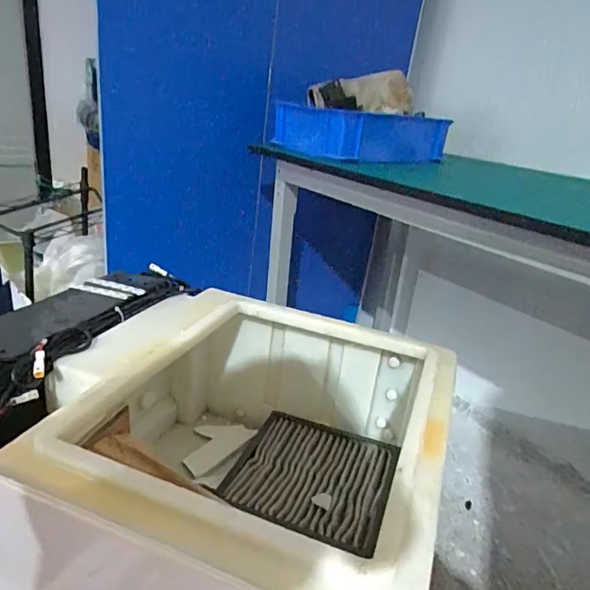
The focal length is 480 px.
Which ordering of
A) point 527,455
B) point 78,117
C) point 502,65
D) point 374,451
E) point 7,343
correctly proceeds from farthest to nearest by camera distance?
point 78,117 > point 527,455 > point 502,65 > point 374,451 > point 7,343

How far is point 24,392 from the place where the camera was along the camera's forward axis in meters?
0.434

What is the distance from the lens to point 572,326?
1321mm

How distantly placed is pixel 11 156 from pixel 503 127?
7.224 feet

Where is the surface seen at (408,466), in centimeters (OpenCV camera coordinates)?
(8.8, 13.4, 37.3)

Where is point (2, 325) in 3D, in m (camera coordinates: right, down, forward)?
(-0.304, 0.032, 0.497)

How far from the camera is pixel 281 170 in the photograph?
1.101m

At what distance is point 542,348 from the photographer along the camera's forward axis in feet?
4.512

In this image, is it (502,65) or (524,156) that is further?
(524,156)

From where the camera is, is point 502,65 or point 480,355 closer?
point 502,65

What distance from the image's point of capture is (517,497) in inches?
49.03

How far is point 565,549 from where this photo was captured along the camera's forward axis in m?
1.085

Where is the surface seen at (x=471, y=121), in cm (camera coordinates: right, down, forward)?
(48.5, -47.7, 131.4)

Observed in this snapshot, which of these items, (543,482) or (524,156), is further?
(524,156)

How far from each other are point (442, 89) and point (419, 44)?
0.128 m

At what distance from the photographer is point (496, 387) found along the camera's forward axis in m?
1.449

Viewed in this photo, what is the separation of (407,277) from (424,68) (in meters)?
0.588

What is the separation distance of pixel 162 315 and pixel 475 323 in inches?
44.74

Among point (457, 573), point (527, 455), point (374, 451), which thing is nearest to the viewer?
point (374, 451)

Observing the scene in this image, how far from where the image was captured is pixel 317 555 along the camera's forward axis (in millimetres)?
293

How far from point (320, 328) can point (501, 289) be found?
979 mm

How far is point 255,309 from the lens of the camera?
2.051ft

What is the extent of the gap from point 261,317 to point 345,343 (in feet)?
0.383
